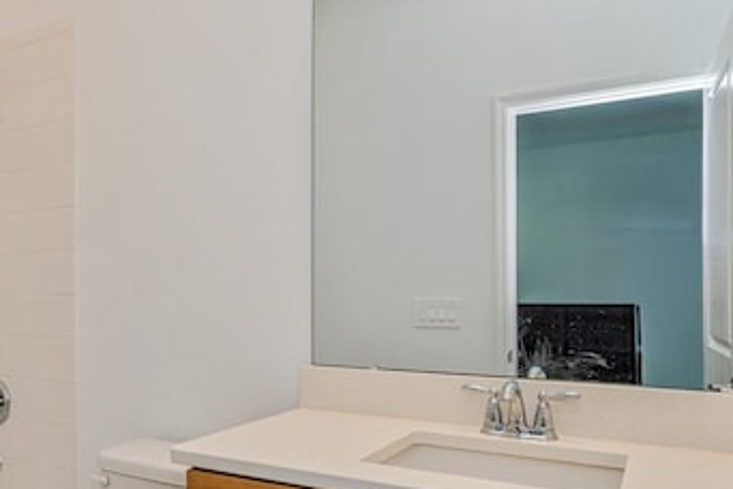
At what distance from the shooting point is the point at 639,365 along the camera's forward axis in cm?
145

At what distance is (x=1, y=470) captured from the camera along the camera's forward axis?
2148 millimetres

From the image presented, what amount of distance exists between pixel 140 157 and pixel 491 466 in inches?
53.0

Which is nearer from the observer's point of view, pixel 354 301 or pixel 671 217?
pixel 671 217

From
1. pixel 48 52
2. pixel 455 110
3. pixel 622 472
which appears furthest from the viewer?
pixel 48 52

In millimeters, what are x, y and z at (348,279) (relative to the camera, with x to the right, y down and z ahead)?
(-55, 94, 1728)

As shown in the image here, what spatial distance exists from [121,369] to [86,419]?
22 cm

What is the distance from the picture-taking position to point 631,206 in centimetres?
148

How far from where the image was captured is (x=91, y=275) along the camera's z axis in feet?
6.75

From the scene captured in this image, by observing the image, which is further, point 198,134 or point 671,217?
point 198,134

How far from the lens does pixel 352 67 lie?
1.77 meters

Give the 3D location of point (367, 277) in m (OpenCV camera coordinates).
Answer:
(-0.01, 0.09, 1.71)

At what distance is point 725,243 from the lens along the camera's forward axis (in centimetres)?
141

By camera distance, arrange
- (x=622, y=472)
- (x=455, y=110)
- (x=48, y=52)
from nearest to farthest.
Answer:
(x=622, y=472) < (x=455, y=110) < (x=48, y=52)

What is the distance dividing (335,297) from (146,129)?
82 cm

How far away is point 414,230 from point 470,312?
240mm

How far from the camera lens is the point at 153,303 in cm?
196

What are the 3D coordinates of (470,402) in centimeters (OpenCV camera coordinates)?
(23, 36, 155)

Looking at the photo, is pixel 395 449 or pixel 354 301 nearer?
pixel 395 449

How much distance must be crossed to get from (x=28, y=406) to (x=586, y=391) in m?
1.75

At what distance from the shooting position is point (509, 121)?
1618 mm

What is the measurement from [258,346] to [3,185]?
47.0 inches

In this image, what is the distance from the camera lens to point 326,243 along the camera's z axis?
5.74 feet
